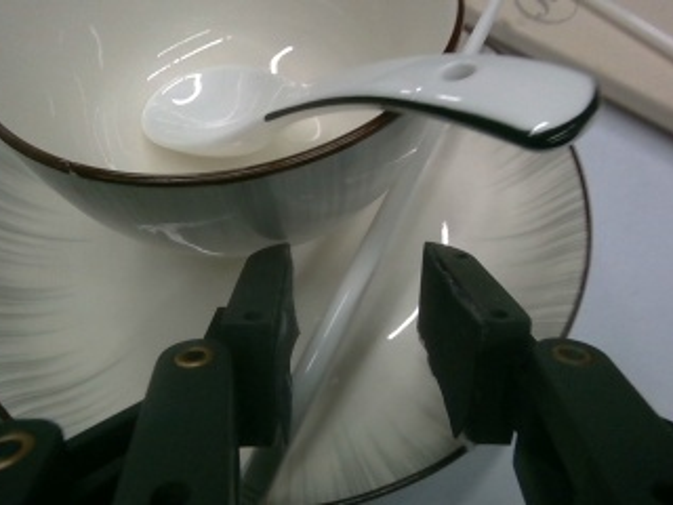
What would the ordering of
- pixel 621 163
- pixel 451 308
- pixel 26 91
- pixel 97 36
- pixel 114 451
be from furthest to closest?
pixel 621 163, pixel 97 36, pixel 26 91, pixel 451 308, pixel 114 451

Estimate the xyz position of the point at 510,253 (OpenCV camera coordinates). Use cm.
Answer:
(5.3, 0.0, 14.3)

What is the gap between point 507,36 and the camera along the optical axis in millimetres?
204

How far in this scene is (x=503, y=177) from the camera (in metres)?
0.155

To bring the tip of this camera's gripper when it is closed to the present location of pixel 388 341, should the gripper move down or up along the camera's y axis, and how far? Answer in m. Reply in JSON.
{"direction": "down", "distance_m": 0.019}

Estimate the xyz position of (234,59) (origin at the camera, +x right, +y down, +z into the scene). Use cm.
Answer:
(-3.4, -6.5, 15.1)

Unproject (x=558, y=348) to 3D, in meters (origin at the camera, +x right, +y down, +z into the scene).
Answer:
(0.034, 0.015, 0.072)

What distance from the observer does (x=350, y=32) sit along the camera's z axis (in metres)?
0.140

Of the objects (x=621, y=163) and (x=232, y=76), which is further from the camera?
(x=621, y=163)

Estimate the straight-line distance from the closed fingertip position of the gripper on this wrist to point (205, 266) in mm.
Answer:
58

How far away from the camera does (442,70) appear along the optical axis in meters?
0.081

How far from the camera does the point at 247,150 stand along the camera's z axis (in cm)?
14.0

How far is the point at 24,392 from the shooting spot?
4.45 inches

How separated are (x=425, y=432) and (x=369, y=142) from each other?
2.79 inches

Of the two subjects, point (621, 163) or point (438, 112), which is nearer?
point (438, 112)

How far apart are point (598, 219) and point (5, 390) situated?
0.191 metres

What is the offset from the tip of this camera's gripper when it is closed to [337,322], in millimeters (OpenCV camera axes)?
(-4, 9, -8)

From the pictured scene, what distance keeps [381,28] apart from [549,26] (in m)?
0.125

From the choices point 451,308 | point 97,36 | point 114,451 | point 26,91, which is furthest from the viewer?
point 97,36

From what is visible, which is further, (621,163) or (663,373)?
(621,163)

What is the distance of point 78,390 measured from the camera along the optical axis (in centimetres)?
12.3

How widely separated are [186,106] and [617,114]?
170mm

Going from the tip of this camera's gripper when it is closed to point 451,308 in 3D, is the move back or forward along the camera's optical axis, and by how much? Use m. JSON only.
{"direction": "back", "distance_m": 0.028}

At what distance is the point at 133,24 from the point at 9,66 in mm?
43

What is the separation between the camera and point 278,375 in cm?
7.4

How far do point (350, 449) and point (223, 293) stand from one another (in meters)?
0.061

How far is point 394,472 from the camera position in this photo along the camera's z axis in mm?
102
